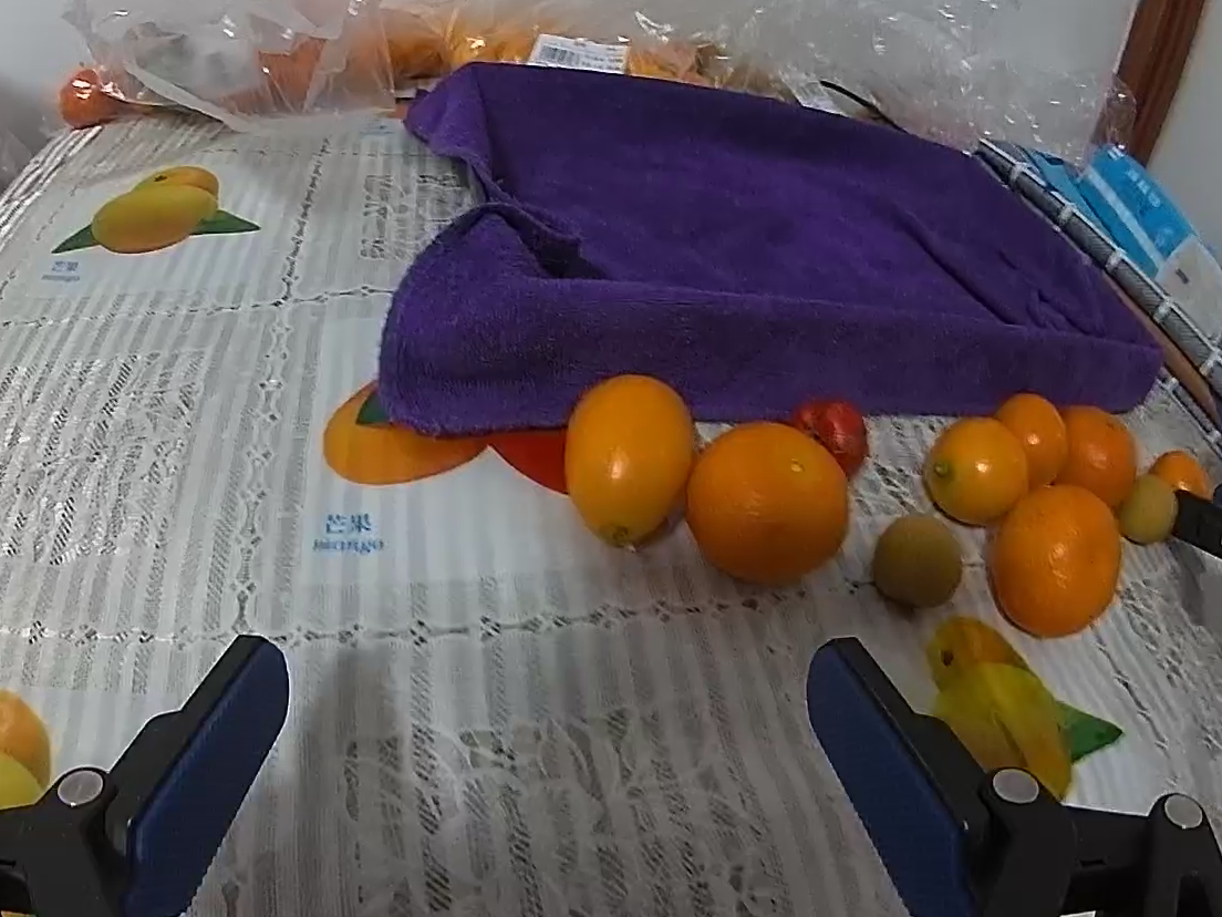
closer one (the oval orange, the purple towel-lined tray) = oval orange
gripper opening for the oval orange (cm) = 3.0
